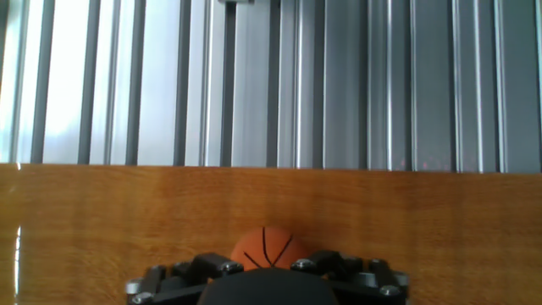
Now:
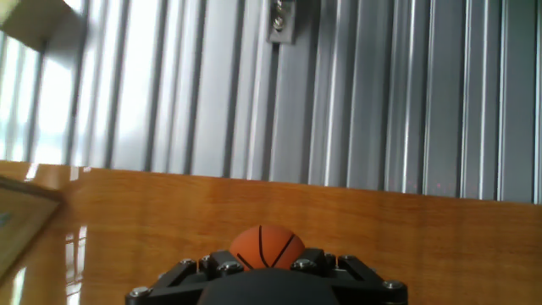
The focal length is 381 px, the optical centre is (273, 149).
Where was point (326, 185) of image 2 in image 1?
[298, 166]
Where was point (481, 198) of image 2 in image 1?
[482, 171]
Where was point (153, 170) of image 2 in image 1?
[91, 162]
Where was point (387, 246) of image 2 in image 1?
[374, 235]
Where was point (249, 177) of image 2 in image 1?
[206, 163]
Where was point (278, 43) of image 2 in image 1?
[233, 3]
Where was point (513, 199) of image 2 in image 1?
[519, 169]
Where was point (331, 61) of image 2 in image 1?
[297, 24]
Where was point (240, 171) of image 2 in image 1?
[195, 157]
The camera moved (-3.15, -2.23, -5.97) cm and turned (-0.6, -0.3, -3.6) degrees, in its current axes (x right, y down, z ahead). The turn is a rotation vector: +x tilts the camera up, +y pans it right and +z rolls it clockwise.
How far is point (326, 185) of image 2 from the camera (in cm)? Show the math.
Match in image 1: (298, 166)
Lens distortion: small
Corrected for the turn = (298, 166) rotated by (0.6, 0.3, 3.6) degrees = (299, 164)
Shift in x = 299 − 326 = -27 px
Pixels from centre = 299 − 273 = 26 px
Depth = (focal length × move right − pixels from centre × move ahead) / shift = (381 × (-3.15) − 26 × (-5.97)) / (-27) = (-1200.15 − (-155.22)) / (-27) = -1044.93 / (-27) = 38.7 cm
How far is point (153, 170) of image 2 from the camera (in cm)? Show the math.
Match in image 1: (91, 162)
Lens distortion: small
Corrected for the turn = (91, 162) rotated by (0.6, 0.3, 3.6) degrees = (93, 147)
Shift in x = 93 − 153 = -60 px
Pixels from centre = 93 − 273 = -180 px
Depth = (focal length × move right − pixels from centre × move ahead) / shift = (381 × (-3.15) − (-180) × (-5.97)) / (-60) = (-1200.15 − 1074.6) / (-60) = -2274.75 / (-60) = 37.9 cm
